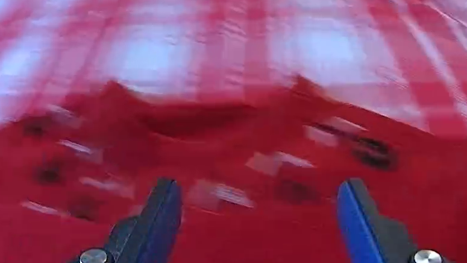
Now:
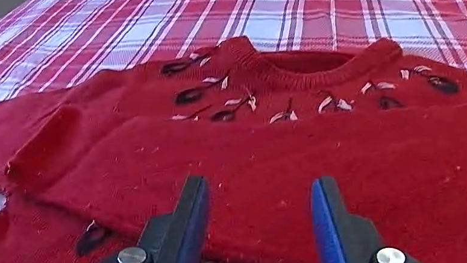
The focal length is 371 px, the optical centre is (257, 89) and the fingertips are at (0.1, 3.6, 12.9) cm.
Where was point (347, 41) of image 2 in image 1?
[256, 75]
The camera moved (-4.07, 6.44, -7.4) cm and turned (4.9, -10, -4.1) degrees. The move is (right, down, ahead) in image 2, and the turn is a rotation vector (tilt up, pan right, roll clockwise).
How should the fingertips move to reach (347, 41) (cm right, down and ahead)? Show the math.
Match in image 1: (256, 75)
Lens distortion: small
With the camera's turn undone = (256, 75) rotated by (-4.9, 10, 4.1) degrees = (321, 109)
Disparity in y = 109 - 41 = 68 px
Pixels from centre = 109 - 89 = 20 px
Depth = (focal length * move down - pixels from centre * move ahead) / disparity = (371 * 6.44 - 20 * (-7.4)) / 68 = (2389.24 - (-148)) / 68 = 2537.24 / 68 = 37.3 cm
Right of the camera ≈ 9.4 cm
Down from the camera ≈ -4.9 cm
Offset = (right, down, depth) - fingertips = (9.4, -4.9, 37.3) - (0.1, 3.6, 12.9) = (9.3, -8.5, 24.4) cm
Between the fingers? no
